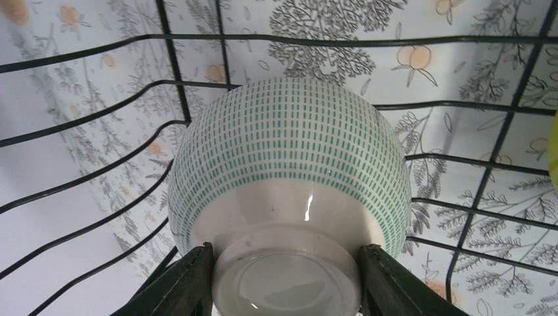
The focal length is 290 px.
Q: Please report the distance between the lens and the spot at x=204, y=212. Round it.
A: Its depth is about 0.10 metres.
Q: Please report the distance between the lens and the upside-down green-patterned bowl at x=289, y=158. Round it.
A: Its depth is about 0.09 metres.
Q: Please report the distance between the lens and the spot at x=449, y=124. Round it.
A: Its depth is about 0.15 metres.
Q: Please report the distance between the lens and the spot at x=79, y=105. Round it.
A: Its depth is about 0.27 metres.
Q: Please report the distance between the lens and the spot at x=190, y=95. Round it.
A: Its depth is about 0.21 metres.
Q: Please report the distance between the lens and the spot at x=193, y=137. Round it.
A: Its depth is about 0.11 metres.
